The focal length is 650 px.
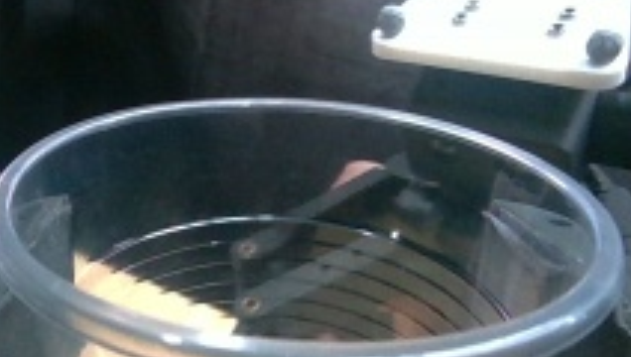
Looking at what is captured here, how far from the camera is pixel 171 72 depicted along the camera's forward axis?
1424 mm

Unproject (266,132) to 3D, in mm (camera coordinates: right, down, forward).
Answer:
(-12, -11, 151)

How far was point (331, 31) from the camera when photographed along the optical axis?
129.8cm

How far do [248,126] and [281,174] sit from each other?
0.015 meters

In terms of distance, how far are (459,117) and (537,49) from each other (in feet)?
0.081

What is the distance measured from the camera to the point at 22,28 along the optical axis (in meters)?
1.367

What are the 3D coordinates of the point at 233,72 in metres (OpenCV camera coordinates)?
(-0.176, -0.222, 1.376)

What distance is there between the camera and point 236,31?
1.356 m

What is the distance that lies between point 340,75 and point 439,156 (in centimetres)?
119.3

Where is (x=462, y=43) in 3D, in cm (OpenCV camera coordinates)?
(3.5, -3.3, 16.9)

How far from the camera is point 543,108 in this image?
0.171m

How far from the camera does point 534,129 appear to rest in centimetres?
17.2

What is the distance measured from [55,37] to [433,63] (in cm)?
146.3

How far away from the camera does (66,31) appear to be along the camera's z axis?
1479 millimetres

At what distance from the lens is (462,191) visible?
0.419ft

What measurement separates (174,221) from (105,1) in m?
1.430

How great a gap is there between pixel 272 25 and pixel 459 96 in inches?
47.09

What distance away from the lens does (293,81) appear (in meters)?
1.340
